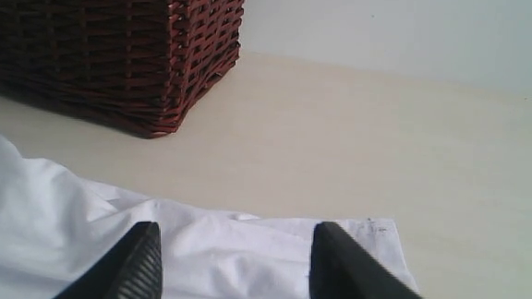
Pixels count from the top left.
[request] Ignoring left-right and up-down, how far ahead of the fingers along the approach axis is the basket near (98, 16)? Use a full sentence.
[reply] To be level with the basket near (98, 16), the gripper must still advance 32 centimeters.
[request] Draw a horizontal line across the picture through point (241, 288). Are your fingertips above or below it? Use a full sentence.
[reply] The fingertips appear above point (241, 288) in the picture.
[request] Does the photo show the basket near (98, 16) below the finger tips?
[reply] No.
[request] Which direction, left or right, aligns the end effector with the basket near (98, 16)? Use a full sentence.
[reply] The side of the gripper that the basket near (98, 16) is on is the left.
